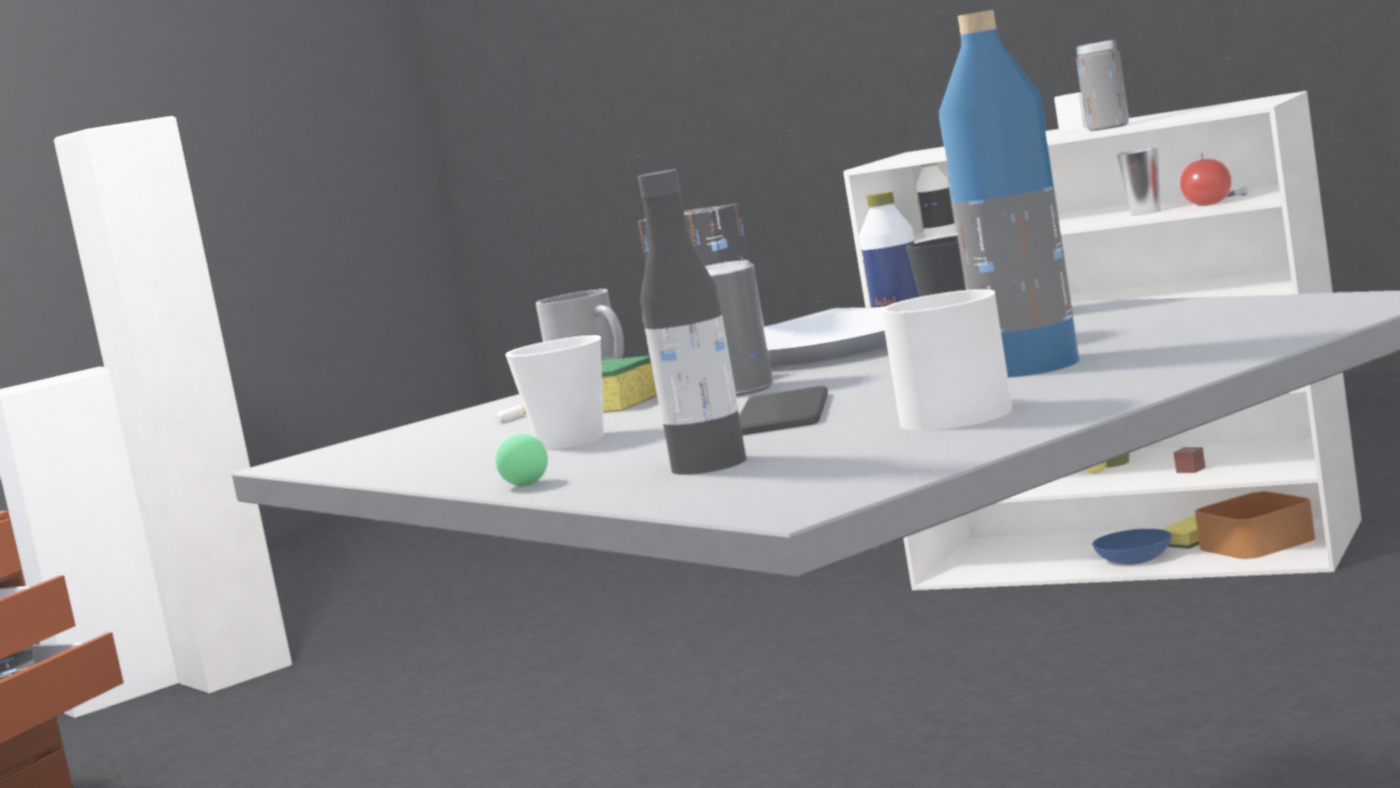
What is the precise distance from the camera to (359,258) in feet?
17.83

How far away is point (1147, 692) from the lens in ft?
9.15

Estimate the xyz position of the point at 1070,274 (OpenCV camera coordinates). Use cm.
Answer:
(68.3, -22.0, 361.9)

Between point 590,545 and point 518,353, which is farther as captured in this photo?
point 518,353

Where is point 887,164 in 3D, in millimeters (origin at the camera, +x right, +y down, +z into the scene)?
(326, -399, 3414)

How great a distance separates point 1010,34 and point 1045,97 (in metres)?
0.18

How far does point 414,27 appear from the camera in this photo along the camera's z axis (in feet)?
18.90

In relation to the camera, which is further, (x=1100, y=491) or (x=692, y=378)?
(x=1100, y=491)

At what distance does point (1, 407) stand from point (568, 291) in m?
2.33

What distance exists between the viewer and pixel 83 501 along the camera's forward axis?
3.68 m

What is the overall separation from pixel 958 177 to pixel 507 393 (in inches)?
168.71

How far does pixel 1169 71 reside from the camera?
483.5cm

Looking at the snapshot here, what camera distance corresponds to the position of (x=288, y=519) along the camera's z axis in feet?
16.64

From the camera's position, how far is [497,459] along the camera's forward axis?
1.57 metres

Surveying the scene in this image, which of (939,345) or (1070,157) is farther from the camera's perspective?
(1070,157)

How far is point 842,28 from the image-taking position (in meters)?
5.18

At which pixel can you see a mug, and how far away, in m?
(947, 360), 1.503 m

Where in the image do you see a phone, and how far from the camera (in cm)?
[783, 410], 168.0 cm

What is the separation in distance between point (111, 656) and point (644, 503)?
1.85m
